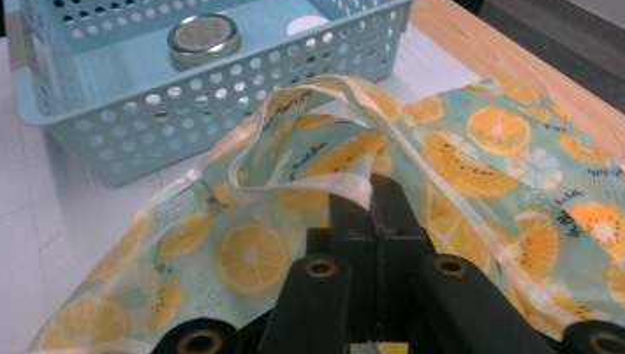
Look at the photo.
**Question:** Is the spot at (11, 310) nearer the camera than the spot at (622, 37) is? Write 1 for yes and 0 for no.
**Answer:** 1

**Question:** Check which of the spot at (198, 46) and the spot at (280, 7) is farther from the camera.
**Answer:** spot at (280, 7)

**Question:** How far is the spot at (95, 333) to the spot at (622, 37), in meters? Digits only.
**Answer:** 1.778

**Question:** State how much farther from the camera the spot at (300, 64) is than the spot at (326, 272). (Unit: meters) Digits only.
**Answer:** 0.224

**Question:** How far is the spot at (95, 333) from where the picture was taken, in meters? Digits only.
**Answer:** 0.211

